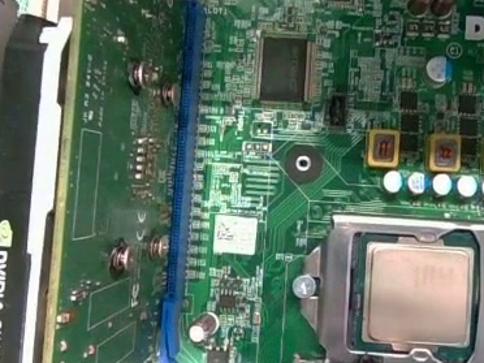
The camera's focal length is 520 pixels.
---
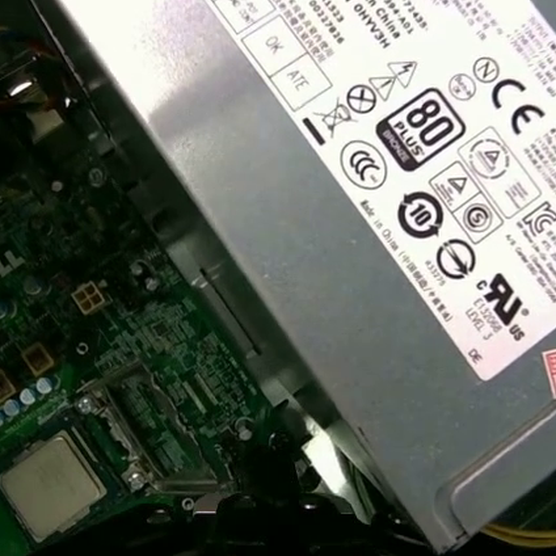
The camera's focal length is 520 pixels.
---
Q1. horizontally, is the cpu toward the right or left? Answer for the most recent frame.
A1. left

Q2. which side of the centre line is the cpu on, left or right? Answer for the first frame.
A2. right

